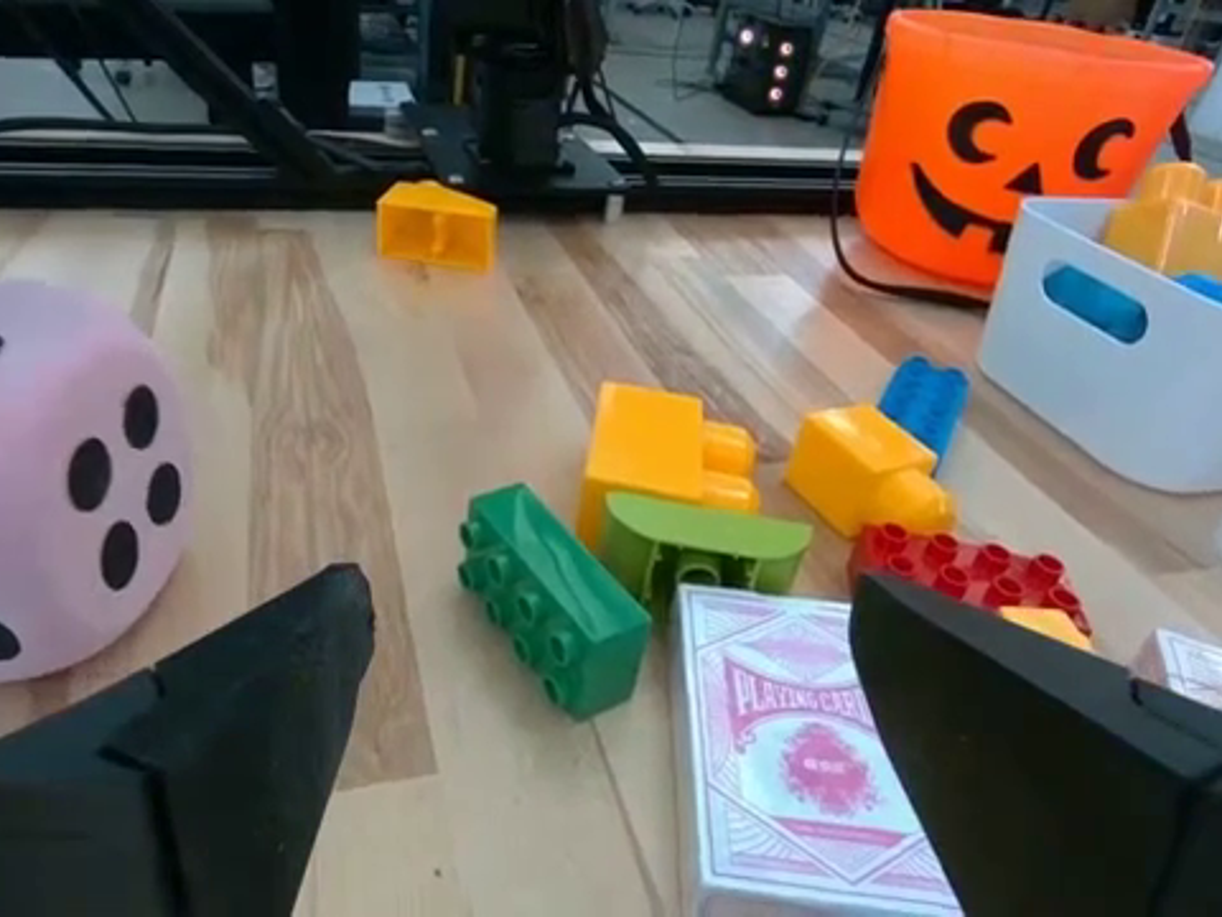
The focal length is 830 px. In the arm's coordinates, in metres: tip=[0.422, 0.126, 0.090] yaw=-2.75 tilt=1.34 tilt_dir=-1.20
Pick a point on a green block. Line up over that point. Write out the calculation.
Green block: at (553, 594)
Going straight down, the gripper lands: below the picture
Error right in the picture ≈ 0.000 m
Error up in the picture ≈ 0.080 m
Picture right, in the arm's axes = (cos(yaw), sin(yaw)) = (cos(-2.75), sin(-2.75)) = (-0.924, -0.382)
Picture up, in the arm's axes = (-sin(yaw), cos(yaw)) = (0.382, -0.924)
Move = error right * picture right + error up * picture up = 0.000 * (-0.924, -0.382) + 0.080 * (0.382, -0.924) = (0.031, -0.074) m
Goal = tip + move = (0.422, 0.126) + (0.031, -0.074) = (0.453, 0.052) m
Distance to move = sqrt(0.031^2 + (-0.074)^2) = 0.080 m
Already lined up (within 0.02 m)? 0.080 >= 0.02, so no
